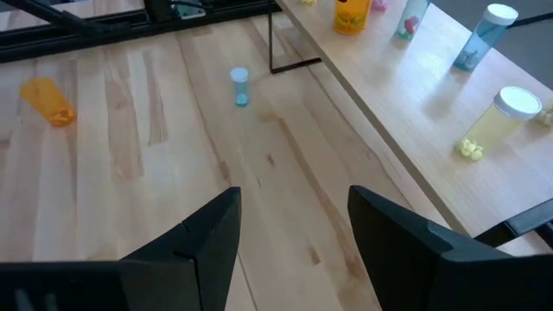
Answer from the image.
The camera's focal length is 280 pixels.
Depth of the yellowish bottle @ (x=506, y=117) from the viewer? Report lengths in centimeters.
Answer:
19.3
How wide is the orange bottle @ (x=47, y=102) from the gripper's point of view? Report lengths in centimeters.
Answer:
4.4
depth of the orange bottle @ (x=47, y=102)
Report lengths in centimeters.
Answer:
40.5
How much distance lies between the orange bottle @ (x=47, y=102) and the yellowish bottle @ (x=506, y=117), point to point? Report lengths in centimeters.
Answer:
53.8
